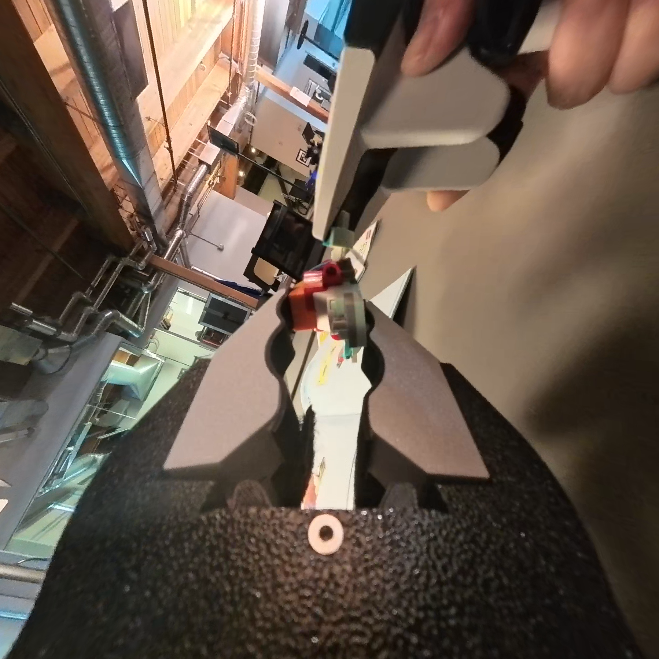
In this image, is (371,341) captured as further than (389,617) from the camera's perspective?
Yes

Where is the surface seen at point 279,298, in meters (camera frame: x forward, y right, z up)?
(0.122, -0.021, 0.013)

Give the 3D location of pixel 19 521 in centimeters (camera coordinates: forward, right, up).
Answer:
(364.3, -390.2, -242.4)

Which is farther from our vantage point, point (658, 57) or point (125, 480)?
point (658, 57)

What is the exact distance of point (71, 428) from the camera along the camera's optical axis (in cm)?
401.6

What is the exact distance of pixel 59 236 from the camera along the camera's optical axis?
11.057ft

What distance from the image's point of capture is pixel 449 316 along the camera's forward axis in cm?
18.1

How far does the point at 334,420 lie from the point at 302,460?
17.1 cm

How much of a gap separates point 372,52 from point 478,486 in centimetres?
13.1

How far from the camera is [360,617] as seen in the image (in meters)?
0.041

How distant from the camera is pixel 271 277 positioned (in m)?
2.761

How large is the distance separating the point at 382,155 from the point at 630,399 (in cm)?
13.1

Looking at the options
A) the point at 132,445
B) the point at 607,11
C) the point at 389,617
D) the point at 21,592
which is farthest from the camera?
the point at 21,592

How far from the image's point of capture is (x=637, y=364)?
0.296 feet

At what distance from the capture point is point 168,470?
62mm

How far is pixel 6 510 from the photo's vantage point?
3610mm

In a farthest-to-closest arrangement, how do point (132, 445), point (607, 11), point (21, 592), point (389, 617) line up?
1. point (21, 592)
2. point (607, 11)
3. point (132, 445)
4. point (389, 617)

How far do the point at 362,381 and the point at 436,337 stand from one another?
7.0cm

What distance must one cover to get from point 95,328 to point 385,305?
5127mm

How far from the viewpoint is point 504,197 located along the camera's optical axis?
178 millimetres

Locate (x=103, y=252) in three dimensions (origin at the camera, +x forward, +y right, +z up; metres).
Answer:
(4.505, -3.497, 1.200)

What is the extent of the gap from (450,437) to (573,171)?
14.7cm

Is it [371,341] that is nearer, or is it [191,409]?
[191,409]
